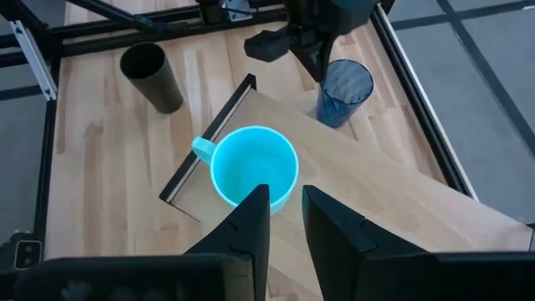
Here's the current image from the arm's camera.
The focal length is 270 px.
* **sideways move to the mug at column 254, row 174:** left 1.0 in
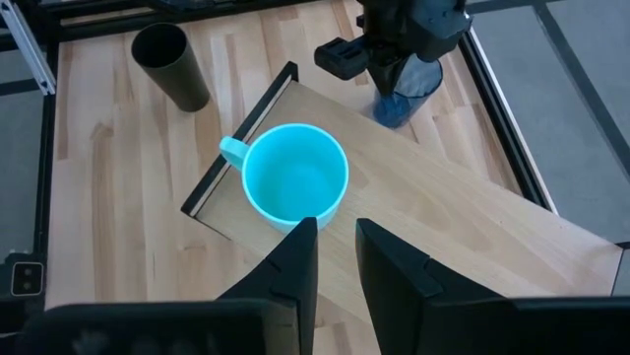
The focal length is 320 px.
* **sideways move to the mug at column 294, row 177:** left 1.2 in
